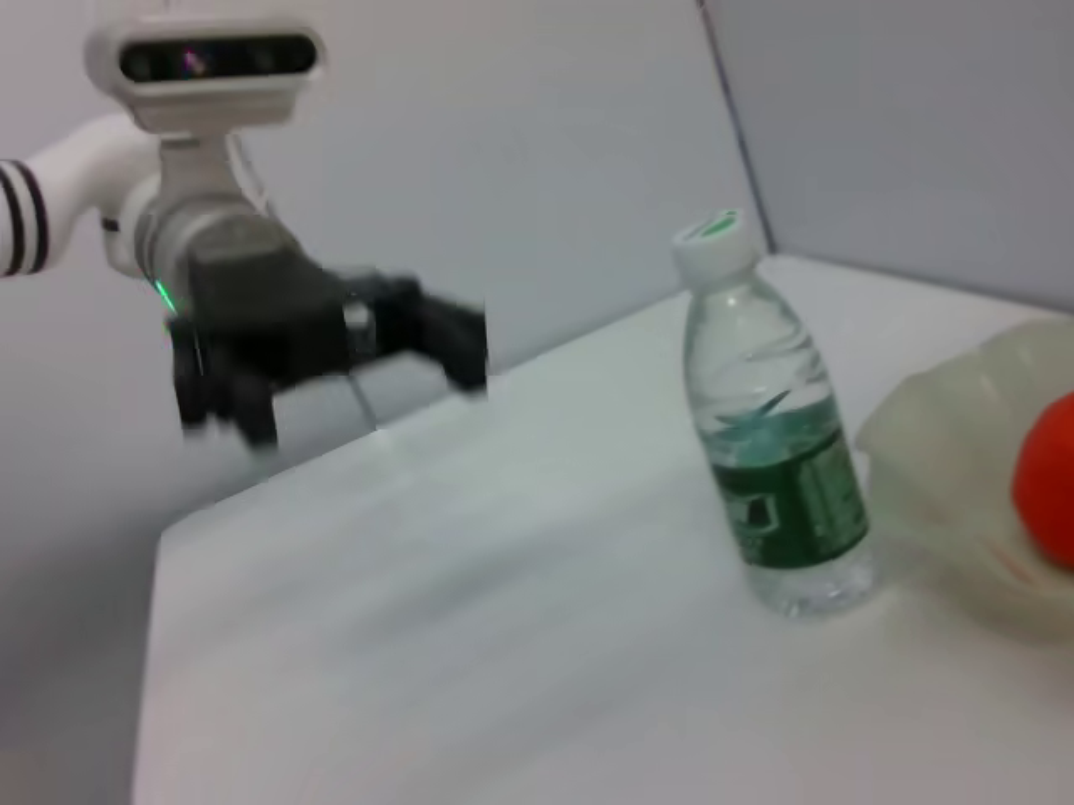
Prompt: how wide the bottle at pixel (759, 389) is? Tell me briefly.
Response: The bottle at pixel (759, 389) is roughly 5.7cm across.

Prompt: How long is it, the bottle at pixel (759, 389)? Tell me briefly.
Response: The longest visible dimension of the bottle at pixel (759, 389) is 17.7cm.

